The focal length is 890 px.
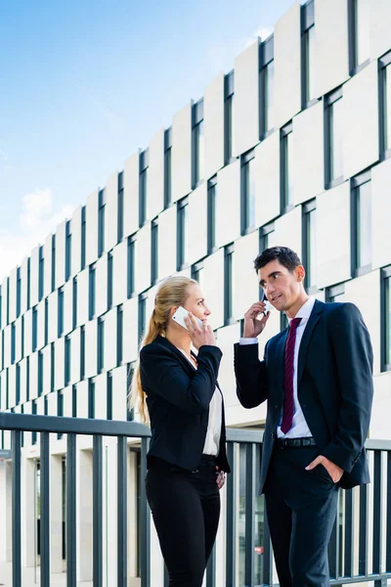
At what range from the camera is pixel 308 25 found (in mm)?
24047

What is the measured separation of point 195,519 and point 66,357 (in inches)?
1592

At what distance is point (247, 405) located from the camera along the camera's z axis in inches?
167

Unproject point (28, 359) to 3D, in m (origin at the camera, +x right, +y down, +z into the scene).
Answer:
(-9.39, 3.72, 50.41)

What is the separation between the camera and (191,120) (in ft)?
101

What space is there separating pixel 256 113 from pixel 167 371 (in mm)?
23373

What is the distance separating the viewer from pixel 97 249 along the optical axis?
131 feet

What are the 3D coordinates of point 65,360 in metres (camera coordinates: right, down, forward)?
(-6.35, 3.26, 43.56)

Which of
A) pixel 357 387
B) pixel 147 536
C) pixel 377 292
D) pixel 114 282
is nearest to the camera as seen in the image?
pixel 357 387

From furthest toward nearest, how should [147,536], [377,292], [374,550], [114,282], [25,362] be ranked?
1. [25,362]
2. [114,282]
3. [377,292]
4. [374,550]
5. [147,536]

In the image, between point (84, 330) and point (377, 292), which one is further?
point (84, 330)

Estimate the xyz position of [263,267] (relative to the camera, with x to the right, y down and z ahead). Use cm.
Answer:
(30, -12, 400)

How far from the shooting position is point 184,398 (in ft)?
11.9

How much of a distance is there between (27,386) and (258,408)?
28.0 meters

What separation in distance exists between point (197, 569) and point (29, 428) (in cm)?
94

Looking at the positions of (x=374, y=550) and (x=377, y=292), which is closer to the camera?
(x=374, y=550)

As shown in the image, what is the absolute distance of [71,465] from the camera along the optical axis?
425 cm

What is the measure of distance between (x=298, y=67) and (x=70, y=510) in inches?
843

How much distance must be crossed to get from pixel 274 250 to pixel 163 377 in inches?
30.5

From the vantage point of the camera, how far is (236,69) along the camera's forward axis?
27609 mm

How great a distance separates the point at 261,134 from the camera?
26250mm

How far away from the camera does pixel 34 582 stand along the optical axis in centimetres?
407

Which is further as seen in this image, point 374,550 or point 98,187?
point 98,187
